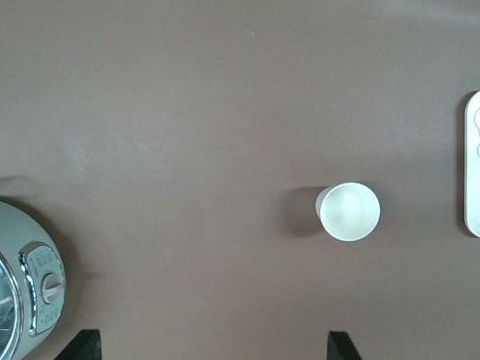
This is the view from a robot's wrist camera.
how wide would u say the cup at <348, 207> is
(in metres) Width-wise, the cup at <348, 207> comes in at 0.077 m.
